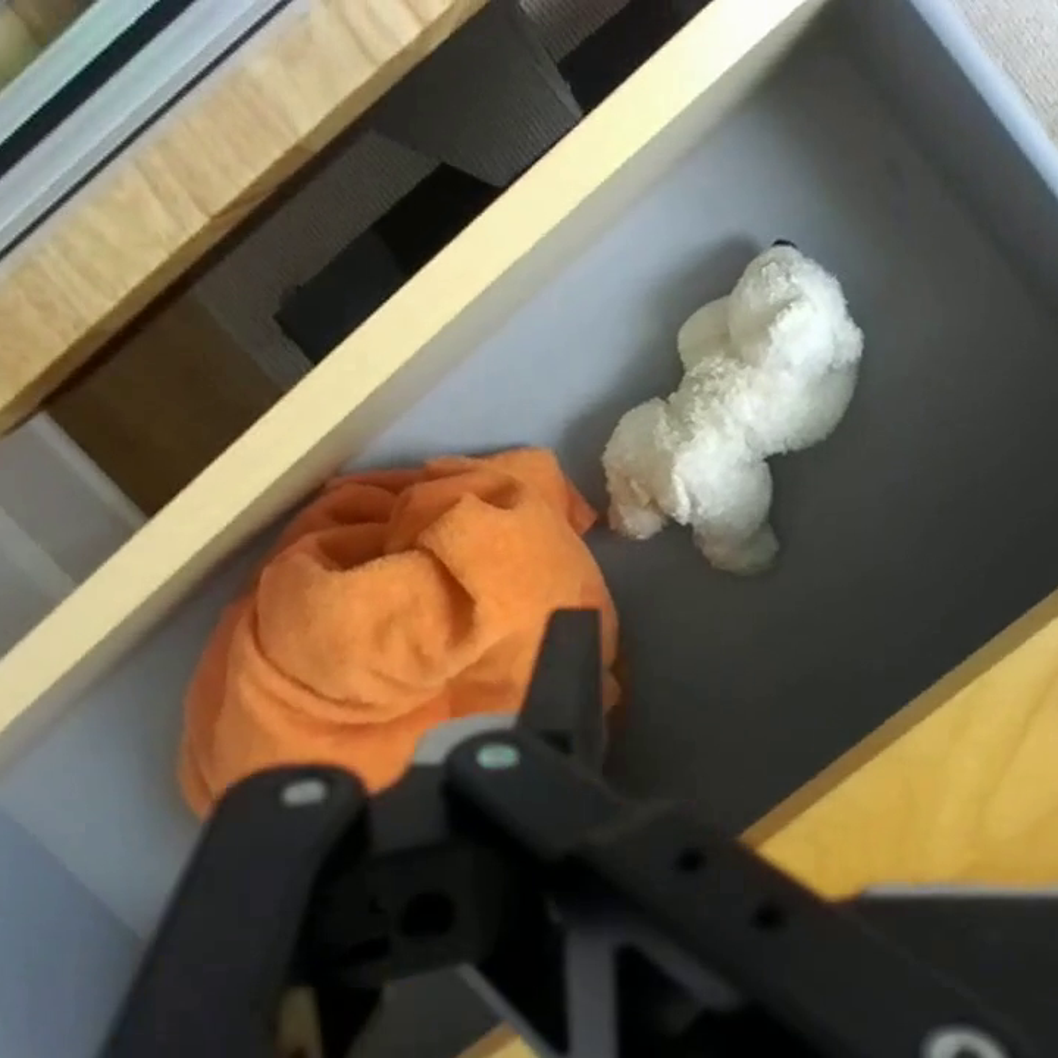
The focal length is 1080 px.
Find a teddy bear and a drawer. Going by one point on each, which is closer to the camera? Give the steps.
Teddy bear: pixel (745, 397), depth ≈ 57.4 cm
Drawer: pixel (980, 425), depth ≈ 64.8 cm
Compare the depths: 57.4 < 64.8
Answer: teddy bear
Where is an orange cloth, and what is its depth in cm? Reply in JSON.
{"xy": [396, 617], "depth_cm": 54.5}
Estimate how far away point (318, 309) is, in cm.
113.0
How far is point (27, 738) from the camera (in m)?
0.69
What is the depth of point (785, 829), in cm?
46.2
